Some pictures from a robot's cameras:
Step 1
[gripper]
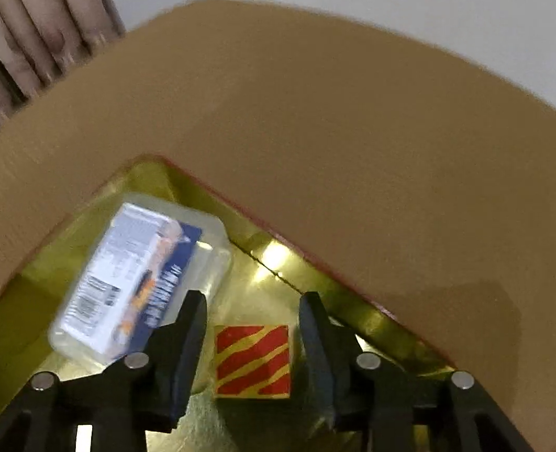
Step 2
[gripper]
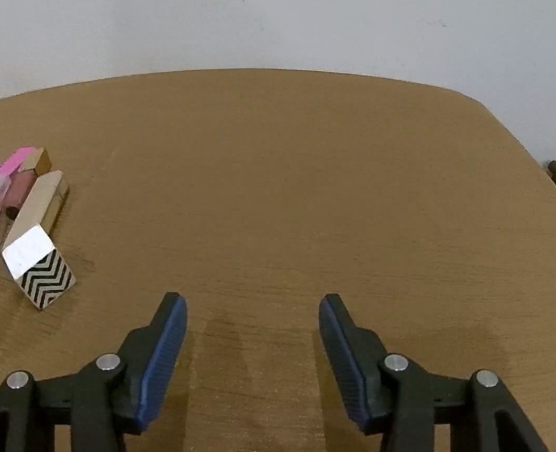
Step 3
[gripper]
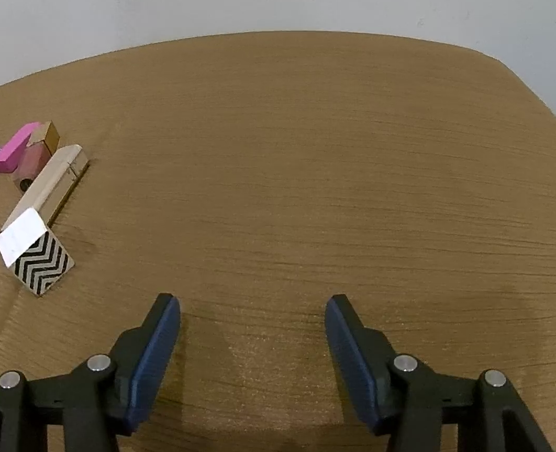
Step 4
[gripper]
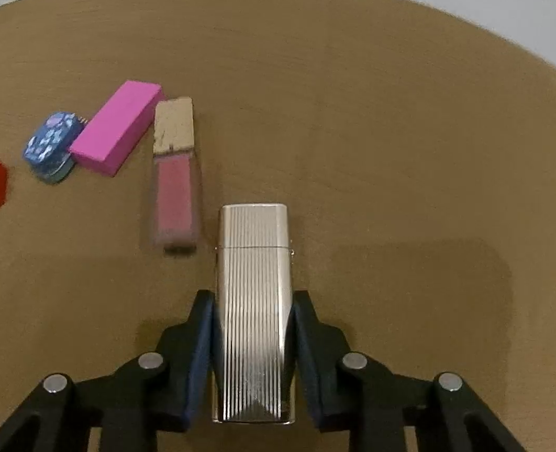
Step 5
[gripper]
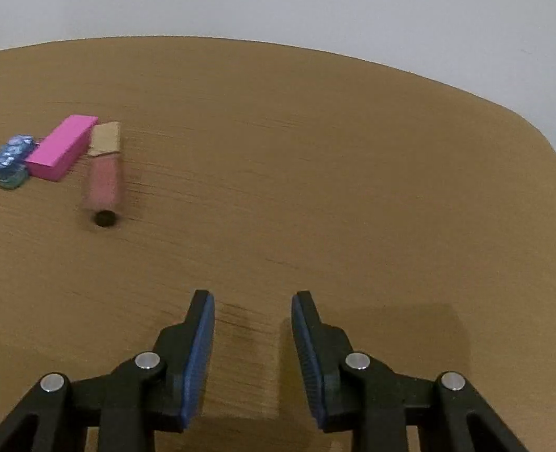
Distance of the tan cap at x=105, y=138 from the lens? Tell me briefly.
It's roughly 186 millimetres from the lens.
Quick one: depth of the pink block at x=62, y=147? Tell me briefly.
It's about 181 millimetres away.
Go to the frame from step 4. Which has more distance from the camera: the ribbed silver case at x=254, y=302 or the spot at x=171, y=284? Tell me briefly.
That would be the spot at x=171, y=284.
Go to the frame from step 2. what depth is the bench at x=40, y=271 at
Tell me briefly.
Depth: 141 millimetres.
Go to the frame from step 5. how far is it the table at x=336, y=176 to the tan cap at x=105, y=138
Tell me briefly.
That's roughly 155 millimetres.
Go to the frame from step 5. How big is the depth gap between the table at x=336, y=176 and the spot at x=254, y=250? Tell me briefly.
Close to 42 millimetres.
